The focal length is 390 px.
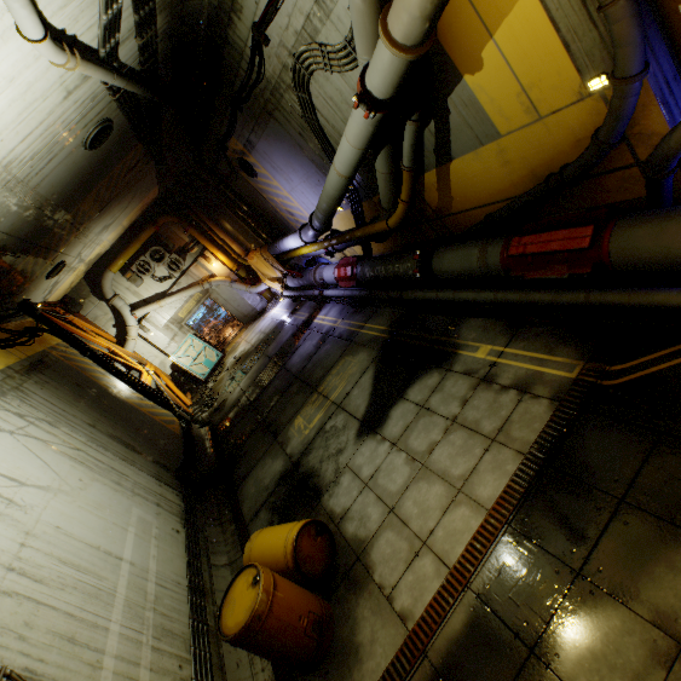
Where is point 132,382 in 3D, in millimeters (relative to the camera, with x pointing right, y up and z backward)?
(-7645, -1557, -14018)

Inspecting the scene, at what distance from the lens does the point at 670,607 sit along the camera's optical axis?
2.88 m

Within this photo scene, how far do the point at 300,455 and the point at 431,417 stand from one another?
323cm

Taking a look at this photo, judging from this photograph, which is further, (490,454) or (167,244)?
(167,244)

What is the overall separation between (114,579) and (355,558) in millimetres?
3160

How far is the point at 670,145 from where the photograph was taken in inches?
151

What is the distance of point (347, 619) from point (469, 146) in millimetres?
7002

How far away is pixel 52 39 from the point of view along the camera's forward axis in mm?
4759

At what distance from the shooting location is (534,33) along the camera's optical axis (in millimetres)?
4415

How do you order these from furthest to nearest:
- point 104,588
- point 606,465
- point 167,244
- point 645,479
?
point 167,244, point 104,588, point 606,465, point 645,479

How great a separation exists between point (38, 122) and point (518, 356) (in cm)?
833

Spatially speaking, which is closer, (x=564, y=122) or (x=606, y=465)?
(x=606, y=465)

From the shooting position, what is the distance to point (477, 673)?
344 centimetres

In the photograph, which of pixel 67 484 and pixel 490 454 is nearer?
pixel 490 454

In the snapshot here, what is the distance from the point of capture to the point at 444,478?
5034mm

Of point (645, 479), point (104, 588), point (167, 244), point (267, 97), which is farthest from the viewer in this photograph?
point (167, 244)

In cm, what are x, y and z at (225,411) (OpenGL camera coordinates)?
(-406, -252, -1353)

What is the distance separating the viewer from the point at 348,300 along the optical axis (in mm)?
11879

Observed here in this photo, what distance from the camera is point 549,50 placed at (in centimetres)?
446

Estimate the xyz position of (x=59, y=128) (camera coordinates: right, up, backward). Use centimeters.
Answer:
(-505, 380, -681)

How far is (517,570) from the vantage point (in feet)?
12.3

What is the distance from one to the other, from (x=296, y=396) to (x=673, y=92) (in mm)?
8528

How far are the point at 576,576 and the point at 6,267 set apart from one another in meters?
12.6
